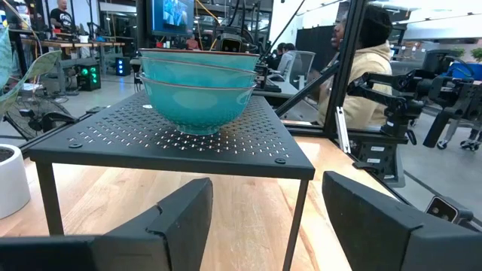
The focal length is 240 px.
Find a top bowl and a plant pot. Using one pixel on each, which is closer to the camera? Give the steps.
Top bowl: pixel (236, 60), depth: about 20.6 cm
Plant pot: pixel (13, 184), depth: about 32.4 cm
Comparison: 20.6 < 32.4
Closer: top bowl
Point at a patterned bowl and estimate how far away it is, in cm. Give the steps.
Position in the image: (198, 108)
Edge pixels: (150, 102), (242, 111)
Span in pixels = sqrt((242 - 150)^2 + (111 - 102)^2) = 92 px
Physical span: about 8.6 cm
Distance = focal length * physical span / span in pixels = 240 * 8.6 / 92 = 22.4 cm
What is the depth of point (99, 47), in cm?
381.5
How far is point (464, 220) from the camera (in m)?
0.357
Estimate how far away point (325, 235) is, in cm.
34.9
